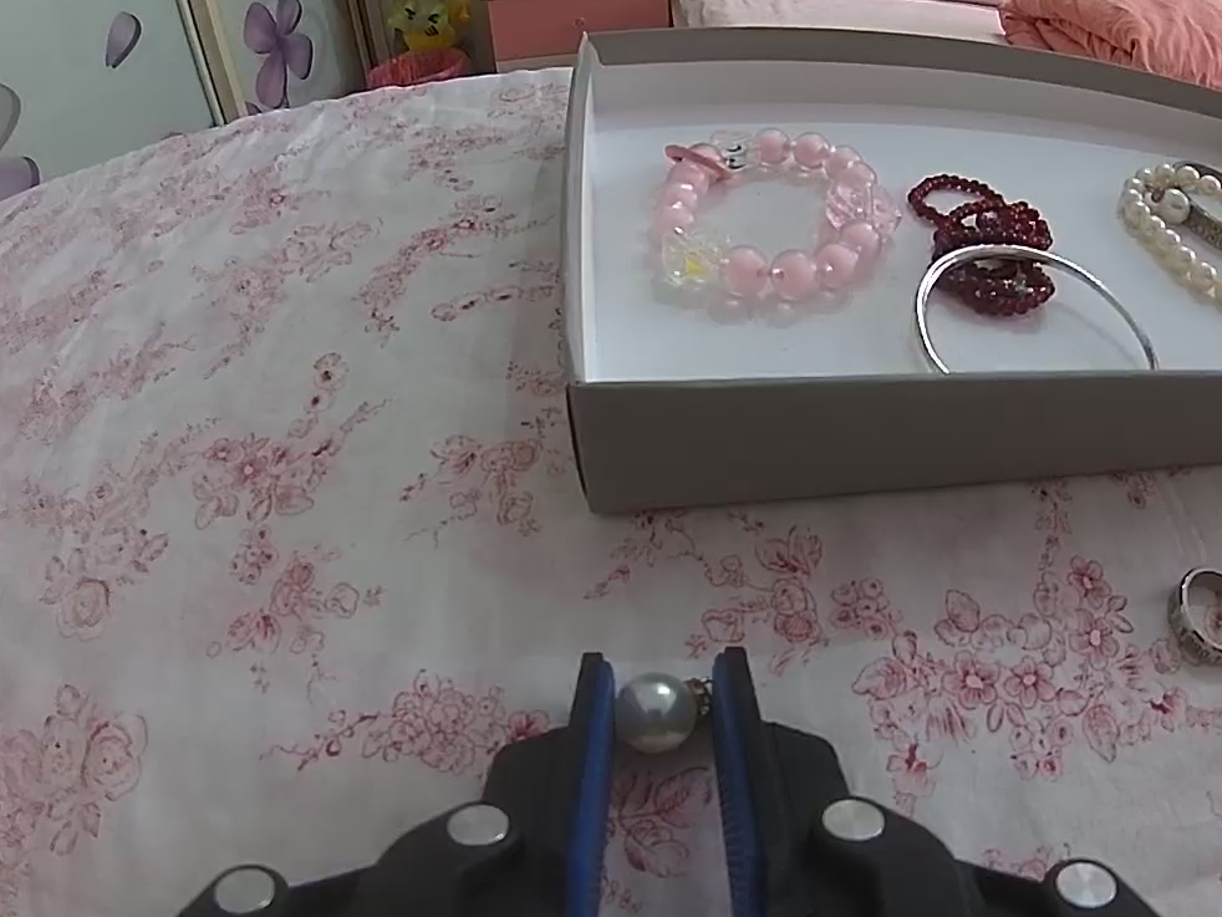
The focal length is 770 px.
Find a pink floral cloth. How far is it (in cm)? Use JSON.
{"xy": [186, 545], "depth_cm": 15.2}
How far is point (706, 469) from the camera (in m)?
0.142
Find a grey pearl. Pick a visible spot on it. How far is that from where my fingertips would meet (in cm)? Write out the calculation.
Where the fingertips would meet: pixel (662, 695), depth ≈ 13.1 cm
Grey pearl: pixel (656, 714), depth ≈ 11.8 cm
Ahead = object depth - fingertip depth = 11.8 - 13.1 = -1.3 cm
Right of the fingertips ≈ -0.1 cm
Down from the fingertips ≈ 0.0 cm
Distance = √(ahead² + right² + down²) = √((-1.3)² + (-0.1)² + 0.0²) = 1.3 cm
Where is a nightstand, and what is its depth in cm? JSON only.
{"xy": [525, 24], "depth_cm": 156.6}
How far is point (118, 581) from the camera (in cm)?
14.5
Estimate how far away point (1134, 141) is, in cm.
27.4
